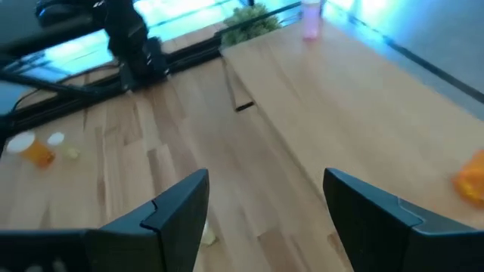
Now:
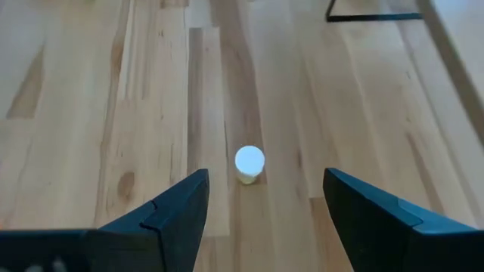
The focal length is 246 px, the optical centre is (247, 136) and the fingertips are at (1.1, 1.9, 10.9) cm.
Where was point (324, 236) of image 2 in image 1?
[275, 260]
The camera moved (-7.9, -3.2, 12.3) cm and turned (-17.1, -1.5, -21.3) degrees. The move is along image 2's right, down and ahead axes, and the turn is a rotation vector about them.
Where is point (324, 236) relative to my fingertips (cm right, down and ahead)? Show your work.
Same point in image 1: (275, 260)
Lens distortion: small
Without the rotation = (275, 260) rotated by (17.1, 1.5, 21.3) degrees = (249, 182)
Disparity in x = 249 − 324 = -75 px
Pixels from centre = 249 − 247 = 2 px
Depth = (focal length × move right − pixels from centre × move ahead) / disparity = (246 × (-7.9) − 2 × 12.3) / (-75) = (-1943.4 − 24.6) / (-75) = -1968 / (-75) = 26.2 cm
Right of the camera = (x − centre x) × depth / focal length = (324 − 247) × 26.2 / 246 = 8.2 cm
Down from the camera = (y − centre y) × depth / focal length = (236 − 136) × 26.2 / 246 = 10.7 cm
From the fingertips = (right, down, depth) − fingertips = (8.2, 10.7, 26.2) − (1.1, 1.9, 10.9) = (7.1, 8.8, 15.3) cm
Would the fingertips close on that exact spot? no
